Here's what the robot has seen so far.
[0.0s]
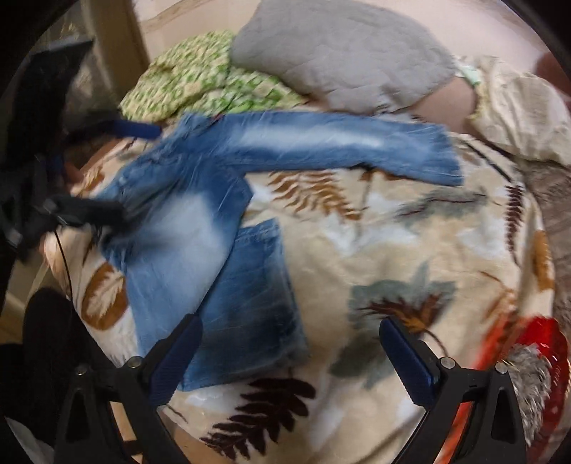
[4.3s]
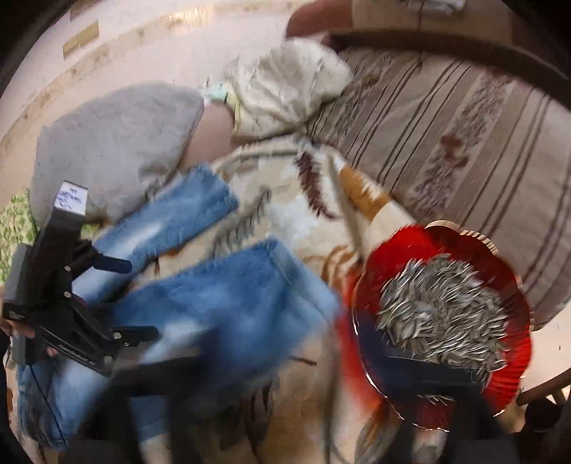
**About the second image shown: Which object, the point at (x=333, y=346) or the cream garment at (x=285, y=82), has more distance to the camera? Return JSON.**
{"result": "cream garment at (x=285, y=82)"}

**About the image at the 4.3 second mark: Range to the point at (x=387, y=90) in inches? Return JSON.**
{"result_in": 12.2}

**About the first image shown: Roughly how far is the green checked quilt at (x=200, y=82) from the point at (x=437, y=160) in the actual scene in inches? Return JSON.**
{"result_in": 22.9}

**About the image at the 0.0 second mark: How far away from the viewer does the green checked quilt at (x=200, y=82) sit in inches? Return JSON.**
{"result_in": 16.6}

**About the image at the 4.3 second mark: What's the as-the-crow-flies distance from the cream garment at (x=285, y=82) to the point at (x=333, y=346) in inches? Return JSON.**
{"result_in": 23.2}

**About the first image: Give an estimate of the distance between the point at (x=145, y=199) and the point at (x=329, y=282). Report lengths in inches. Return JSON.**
{"result_in": 10.7}

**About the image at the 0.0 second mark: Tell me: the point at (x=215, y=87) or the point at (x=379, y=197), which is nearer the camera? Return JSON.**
{"result": "point at (x=379, y=197)"}

